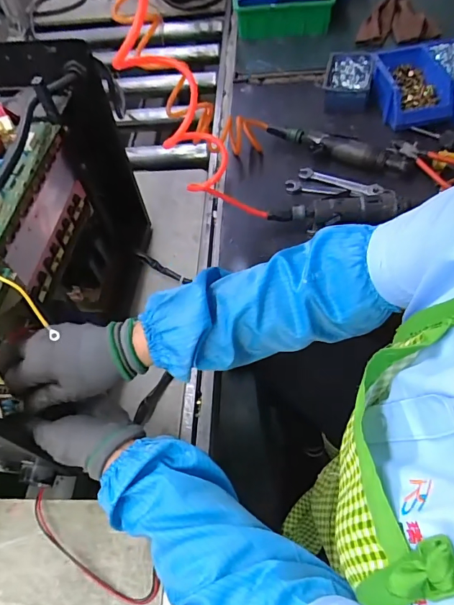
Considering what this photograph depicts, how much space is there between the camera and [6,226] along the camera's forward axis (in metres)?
0.45

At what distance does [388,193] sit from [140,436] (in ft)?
1.84

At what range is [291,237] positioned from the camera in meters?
0.72

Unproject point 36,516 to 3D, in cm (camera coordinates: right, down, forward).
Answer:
(-23.5, 26.5, 49.4)

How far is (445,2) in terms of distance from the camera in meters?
1.22

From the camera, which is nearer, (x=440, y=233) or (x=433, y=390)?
(x=433, y=390)

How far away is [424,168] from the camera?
2.399ft

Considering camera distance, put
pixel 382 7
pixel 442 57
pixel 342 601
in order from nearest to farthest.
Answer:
pixel 342 601
pixel 442 57
pixel 382 7

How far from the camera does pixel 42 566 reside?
1.507ft

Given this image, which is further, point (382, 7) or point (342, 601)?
point (382, 7)

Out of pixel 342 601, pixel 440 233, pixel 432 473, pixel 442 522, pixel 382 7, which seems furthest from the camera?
pixel 382 7

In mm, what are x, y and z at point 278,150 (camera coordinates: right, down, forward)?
(106, -309, 877)

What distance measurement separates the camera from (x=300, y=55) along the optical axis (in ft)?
3.39

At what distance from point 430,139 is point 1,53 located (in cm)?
70.7

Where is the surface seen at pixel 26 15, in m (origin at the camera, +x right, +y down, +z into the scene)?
(-0.617, -0.880, 1.376)

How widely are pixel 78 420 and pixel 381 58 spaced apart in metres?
0.87

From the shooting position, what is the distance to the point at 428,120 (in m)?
0.80

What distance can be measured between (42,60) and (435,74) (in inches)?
28.27

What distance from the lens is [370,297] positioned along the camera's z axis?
369 millimetres

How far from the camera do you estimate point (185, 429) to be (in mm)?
541

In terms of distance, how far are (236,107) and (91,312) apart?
587mm

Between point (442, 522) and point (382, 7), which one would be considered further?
point (382, 7)

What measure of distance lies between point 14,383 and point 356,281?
34.9cm
